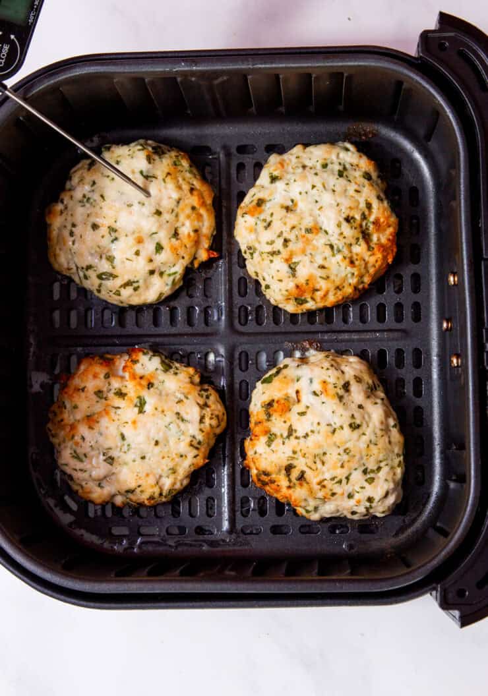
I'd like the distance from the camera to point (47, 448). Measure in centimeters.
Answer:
It's roughly 55 centimeters from the lens.
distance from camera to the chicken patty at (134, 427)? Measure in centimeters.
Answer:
Its depth is about 52 centimeters.
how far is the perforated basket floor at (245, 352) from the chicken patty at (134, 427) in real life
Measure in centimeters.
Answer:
Around 7 centimeters.
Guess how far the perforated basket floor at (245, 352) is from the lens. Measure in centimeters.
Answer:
I'd estimate 54 centimeters.
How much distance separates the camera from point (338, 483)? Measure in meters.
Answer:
It's about 0.51 meters away.
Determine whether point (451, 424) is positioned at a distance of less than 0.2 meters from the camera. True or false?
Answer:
False.
